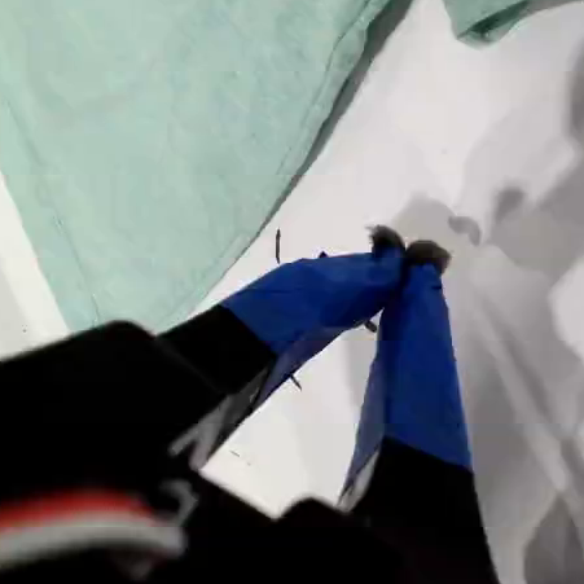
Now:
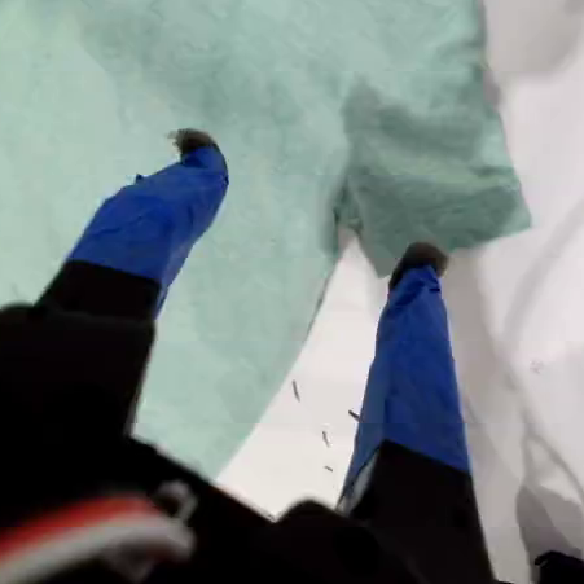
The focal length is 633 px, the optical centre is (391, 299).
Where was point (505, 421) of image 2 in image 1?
[582, 419]
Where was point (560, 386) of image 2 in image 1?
out of view
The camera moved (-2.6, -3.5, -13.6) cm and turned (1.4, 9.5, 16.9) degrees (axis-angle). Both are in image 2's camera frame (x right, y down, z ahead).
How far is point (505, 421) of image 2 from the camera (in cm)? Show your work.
Match in image 1: (582, 419)
Lens distortion: small
Corrected for the turn = (582, 419) rotated by (-1.4, -9.5, -16.9) degrees = (501, 386)
Shift in y = 386 - 421 = -35 px
Pixels from centre = 386 - 299 = 87 px
Depth = (focal length * move down - pixels from centre * move ahead) / shift = (633 * (-3.5) - 87 * (-13.6)) / (-35) = (-2215.5 - (-1183.2)) / (-35) = -1032.3 / (-35) = 29.5 cm
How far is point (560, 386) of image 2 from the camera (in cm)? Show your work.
Match in image 1: out of view, so can't triangulate
Depth by eye: about 29.0 cm
